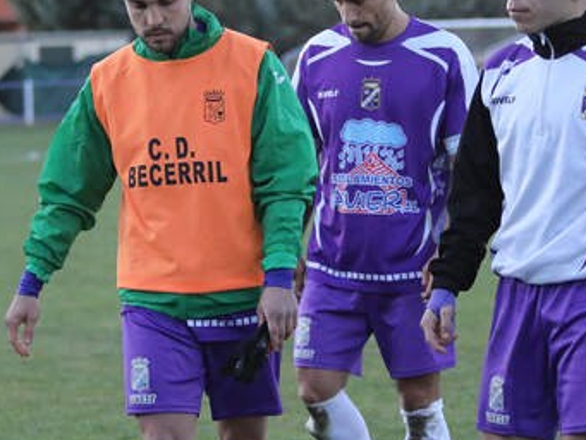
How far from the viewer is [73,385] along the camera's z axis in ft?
35.6

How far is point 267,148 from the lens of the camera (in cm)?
552

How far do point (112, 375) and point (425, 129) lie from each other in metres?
5.01

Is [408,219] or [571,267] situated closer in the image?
[571,267]

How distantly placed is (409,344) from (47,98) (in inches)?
1773

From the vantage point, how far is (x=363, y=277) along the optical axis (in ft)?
21.7

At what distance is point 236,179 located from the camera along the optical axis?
5.52m

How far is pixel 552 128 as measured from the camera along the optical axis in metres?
5.18

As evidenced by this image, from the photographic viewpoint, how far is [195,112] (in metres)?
5.51

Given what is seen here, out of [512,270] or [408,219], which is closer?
[512,270]

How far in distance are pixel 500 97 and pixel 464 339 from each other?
736 centimetres

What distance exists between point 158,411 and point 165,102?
87cm

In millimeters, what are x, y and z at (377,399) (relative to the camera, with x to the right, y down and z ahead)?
(438, 935, 10267)

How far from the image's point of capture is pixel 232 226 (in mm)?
5527

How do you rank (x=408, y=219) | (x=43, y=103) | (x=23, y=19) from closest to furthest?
(x=408, y=219) → (x=43, y=103) → (x=23, y=19)

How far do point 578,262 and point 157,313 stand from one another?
1.19m

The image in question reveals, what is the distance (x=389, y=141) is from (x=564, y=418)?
1.74 metres

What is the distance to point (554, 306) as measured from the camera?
5174mm

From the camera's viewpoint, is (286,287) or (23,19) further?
(23,19)

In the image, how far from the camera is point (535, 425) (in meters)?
5.23

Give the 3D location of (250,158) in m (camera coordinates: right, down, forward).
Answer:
(-0.12, -0.17, 5.54)

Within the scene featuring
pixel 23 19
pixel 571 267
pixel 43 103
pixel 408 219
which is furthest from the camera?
pixel 23 19

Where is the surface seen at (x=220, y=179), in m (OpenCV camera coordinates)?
(-0.20, -0.11, 5.51)
